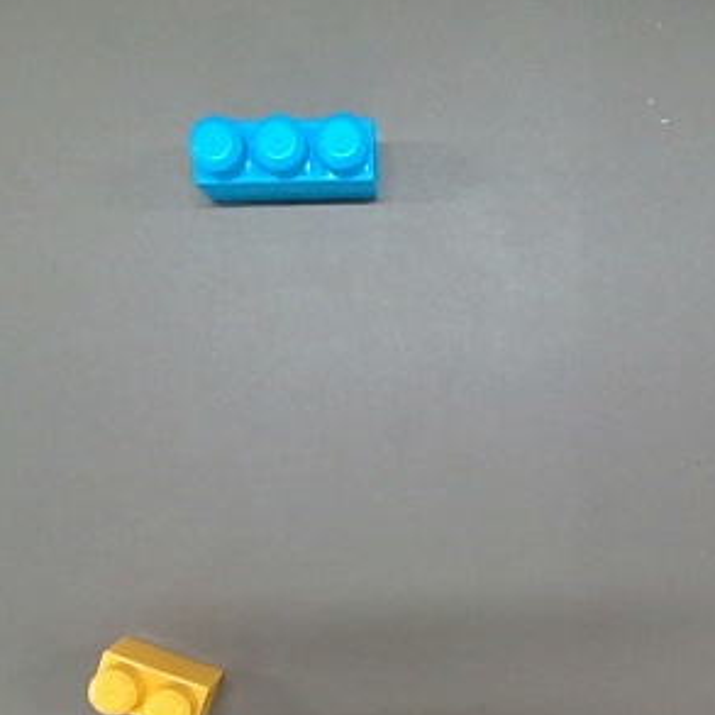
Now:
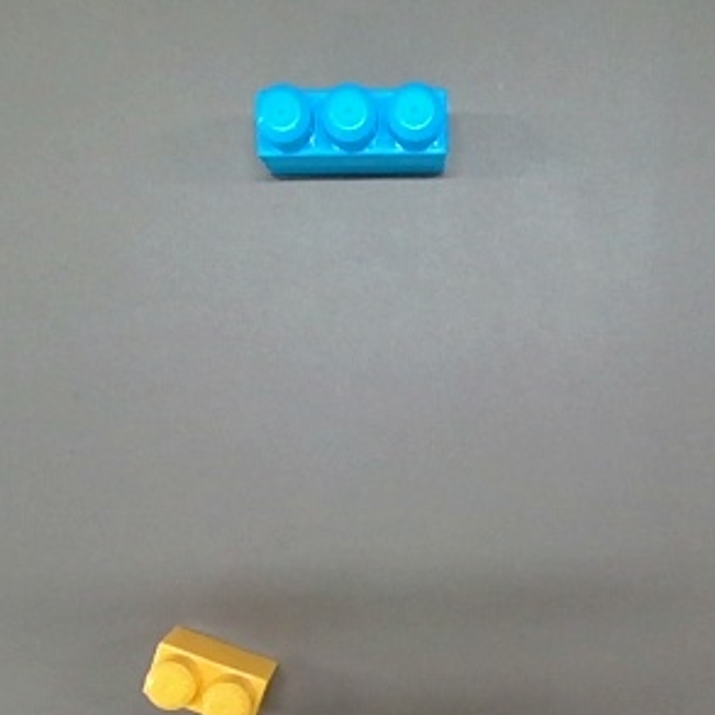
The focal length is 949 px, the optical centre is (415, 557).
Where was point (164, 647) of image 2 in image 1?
[109, 656]
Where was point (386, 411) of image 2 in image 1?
[324, 426]
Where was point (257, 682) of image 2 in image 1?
[199, 689]
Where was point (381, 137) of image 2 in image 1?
[312, 165]
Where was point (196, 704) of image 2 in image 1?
[138, 710]
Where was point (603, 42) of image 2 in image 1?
[529, 73]
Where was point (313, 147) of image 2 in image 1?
[247, 175]
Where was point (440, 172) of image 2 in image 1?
[372, 197]
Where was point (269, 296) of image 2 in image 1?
[210, 316]
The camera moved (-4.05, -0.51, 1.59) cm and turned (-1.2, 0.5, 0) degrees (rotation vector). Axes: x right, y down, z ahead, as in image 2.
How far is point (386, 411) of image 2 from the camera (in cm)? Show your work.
Match in image 1: (324, 426)
Lens distortion: small
Without the rotation = (324, 426) rotated by (1.2, -0.5, 0) degrees = (315, 406)
Parallax in x = 315 - 386 = -71 px
Pixels from centre = 315 - 415 = -100 px
Depth = (focal length * move right - pixels from centre * move ahead) / parallax = (949 * (-4.05) - (-100) * 1.59) / (-71) = (-3843.45 - (-159)) / (-71) = -3684.45 / (-71) = 51.9 cm
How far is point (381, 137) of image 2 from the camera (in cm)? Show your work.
Match in image 1: (312, 165)
Lens distortion: small
Without the rotation = (312, 165) rotated by (1.2, -0.5, 0) degrees = (303, 141)
Parallax in x = 303 - 381 = -78 px
Pixels from centre = 303 - 415 = -112 px
Depth = (focal length * move right - pixels from centre * move ahead) / parallax = (949 * (-4.05) - (-112) * 1.59) / (-78) = (-3843.45 - (-178.08)) / (-78) = -3665.37 / (-78) = 47.0 cm
